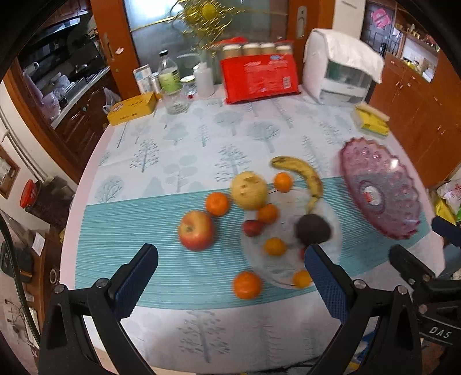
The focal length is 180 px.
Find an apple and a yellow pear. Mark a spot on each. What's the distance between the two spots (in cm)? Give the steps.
Apple: pixel (196, 230), depth ≈ 26.7 cm
Yellow pear: pixel (249, 189), depth ≈ 28.8 cm
Difference across the image ≈ 10.5 cm
Depth difference = 28.8 - 26.7 = 2.1 cm
Total distance = sqrt(difference across the image^2 + depth difference^2) = sqrt(10.5^2 + 2.1^2) = 10.7 cm
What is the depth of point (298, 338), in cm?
21.3
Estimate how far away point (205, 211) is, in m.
0.343
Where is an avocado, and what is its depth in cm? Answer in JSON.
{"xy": [313, 230], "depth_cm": 26.4}
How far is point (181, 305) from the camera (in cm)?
25.4
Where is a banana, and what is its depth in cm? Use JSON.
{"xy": [313, 181], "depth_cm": 33.8}
